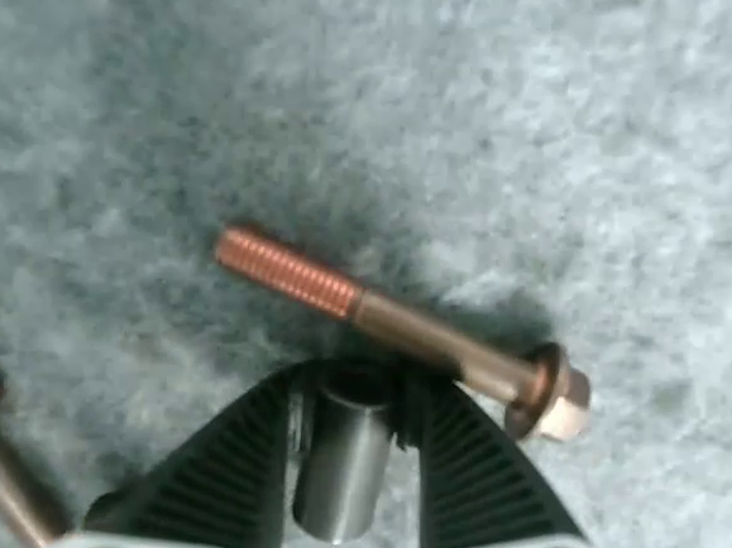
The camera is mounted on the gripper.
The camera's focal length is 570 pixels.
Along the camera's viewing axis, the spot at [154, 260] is 11.1 centimetres out.
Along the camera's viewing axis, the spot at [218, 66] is 9.8 centimetres out.
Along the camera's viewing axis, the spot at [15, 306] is 11.6 centimetres out.
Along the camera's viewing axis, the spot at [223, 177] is 10.5 centimetres out.
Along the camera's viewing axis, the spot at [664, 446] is 11.9 centimetres out.
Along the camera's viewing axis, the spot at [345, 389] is 10.7 centimetres out.
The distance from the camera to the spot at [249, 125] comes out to 10.1 centimetres.
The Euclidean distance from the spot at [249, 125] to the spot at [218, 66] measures 1.1 centimetres.
